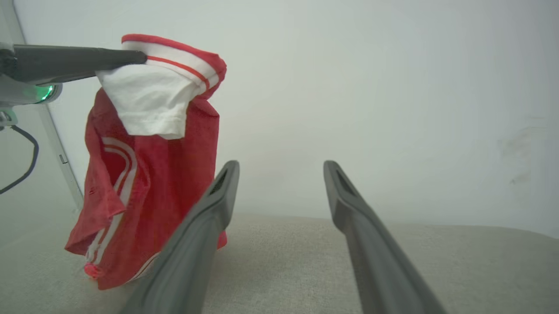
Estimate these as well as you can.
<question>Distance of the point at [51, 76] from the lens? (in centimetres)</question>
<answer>14.3 cm</answer>
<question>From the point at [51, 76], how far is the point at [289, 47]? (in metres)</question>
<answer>0.448 m</answer>
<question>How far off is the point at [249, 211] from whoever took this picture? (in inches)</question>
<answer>25.8 in</answer>
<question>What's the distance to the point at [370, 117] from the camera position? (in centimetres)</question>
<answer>50.3 cm</answer>
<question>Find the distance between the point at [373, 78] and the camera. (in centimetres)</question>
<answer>47.8 cm</answer>
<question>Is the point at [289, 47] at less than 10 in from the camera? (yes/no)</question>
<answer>No</answer>
